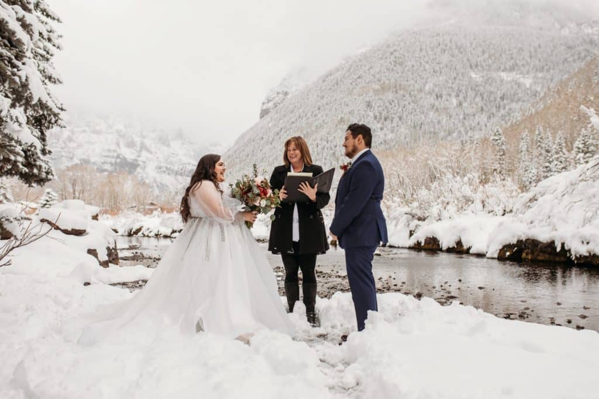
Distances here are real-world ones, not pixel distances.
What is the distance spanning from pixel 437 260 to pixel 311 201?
13.0 m

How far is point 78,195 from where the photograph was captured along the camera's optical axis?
2894 inches

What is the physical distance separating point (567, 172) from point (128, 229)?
147ft

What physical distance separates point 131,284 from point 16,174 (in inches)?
143

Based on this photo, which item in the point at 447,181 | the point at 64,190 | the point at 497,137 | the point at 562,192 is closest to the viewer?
the point at 562,192

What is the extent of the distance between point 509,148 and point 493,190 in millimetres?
54761

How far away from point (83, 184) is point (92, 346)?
8672 cm

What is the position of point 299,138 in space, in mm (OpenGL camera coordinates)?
(-4, 814, -5152)

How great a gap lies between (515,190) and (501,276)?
14.3 m

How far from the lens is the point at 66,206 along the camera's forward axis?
46.0ft

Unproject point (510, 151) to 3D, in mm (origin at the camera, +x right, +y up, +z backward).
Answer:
(37741, 8585, -68938)

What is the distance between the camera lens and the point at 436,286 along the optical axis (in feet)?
34.1

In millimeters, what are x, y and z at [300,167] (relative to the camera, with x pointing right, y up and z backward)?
(20, 445, -5324)

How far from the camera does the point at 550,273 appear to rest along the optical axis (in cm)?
1188

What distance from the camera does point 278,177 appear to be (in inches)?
215

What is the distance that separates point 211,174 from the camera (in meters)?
4.61

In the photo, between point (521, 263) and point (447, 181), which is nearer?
point (521, 263)

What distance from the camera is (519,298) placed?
336 inches

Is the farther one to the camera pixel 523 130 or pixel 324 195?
pixel 523 130

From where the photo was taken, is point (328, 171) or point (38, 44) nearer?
point (328, 171)

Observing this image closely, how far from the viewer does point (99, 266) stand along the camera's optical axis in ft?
37.3

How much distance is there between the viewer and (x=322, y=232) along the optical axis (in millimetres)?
5215

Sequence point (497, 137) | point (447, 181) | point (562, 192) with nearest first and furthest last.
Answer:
point (562, 192), point (447, 181), point (497, 137)
